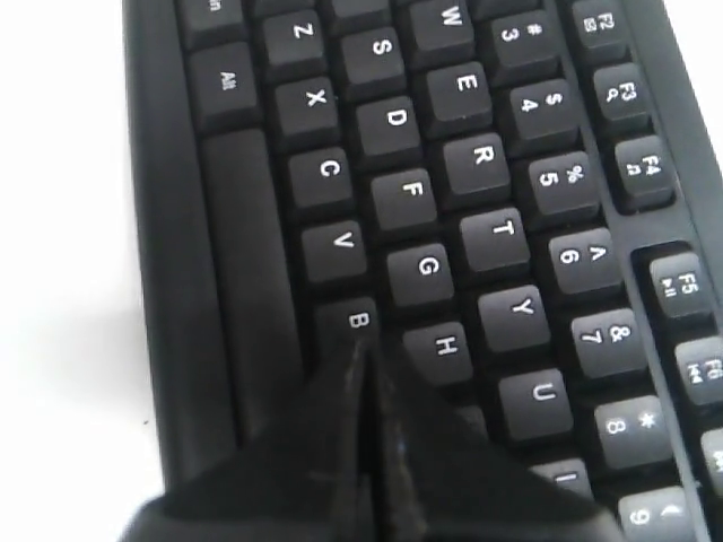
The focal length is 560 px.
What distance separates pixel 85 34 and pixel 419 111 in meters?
0.106

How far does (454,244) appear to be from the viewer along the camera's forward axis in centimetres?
13.5

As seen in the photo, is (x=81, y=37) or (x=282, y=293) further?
(x=81, y=37)

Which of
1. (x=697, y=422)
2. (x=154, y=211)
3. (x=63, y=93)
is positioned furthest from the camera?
(x=63, y=93)

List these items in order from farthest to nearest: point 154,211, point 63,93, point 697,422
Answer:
1. point 63,93
2. point 154,211
3. point 697,422

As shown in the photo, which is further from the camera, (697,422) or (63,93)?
(63,93)

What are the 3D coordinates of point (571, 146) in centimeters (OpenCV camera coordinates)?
(5.3, -2.6, 14.0)

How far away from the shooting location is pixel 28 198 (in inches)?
6.33

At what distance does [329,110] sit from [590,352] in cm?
8.6

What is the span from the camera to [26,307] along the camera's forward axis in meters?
0.155

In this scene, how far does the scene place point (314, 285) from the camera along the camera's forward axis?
13.4cm

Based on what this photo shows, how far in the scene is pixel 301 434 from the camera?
75 mm

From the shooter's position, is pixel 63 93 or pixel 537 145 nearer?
pixel 537 145

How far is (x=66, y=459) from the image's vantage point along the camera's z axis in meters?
0.147

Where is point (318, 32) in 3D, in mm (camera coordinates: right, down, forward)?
(-11, -57, 146)

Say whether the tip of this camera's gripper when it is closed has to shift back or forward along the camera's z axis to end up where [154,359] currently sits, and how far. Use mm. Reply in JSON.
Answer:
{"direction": "forward", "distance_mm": 20}

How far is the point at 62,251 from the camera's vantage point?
6.20 inches

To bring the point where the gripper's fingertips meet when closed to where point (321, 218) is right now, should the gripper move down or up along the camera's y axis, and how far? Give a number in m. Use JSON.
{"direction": "up", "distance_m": 0.041}

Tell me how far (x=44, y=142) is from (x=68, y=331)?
0.056 m

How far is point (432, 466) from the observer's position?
66 millimetres

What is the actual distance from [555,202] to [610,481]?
0.209 ft

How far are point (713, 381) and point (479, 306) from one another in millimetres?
53

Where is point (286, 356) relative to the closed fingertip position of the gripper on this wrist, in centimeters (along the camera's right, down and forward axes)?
(-1.9, -0.8, 1.1)

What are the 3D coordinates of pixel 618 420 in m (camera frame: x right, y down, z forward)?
(0.057, 0.038, 0.124)

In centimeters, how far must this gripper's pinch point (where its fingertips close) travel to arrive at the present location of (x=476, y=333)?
3.1

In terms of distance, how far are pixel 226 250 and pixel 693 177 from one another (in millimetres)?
116

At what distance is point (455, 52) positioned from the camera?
5.66 inches
